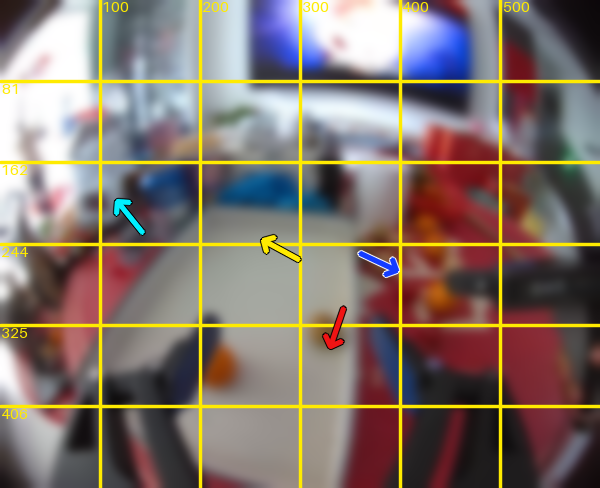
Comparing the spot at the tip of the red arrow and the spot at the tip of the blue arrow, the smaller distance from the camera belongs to the spot at the tip of the red arrow.
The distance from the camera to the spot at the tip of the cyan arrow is 10 inches.
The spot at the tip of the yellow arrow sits 12 inches from the camera.
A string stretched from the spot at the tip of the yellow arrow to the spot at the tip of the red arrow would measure 7 inches.
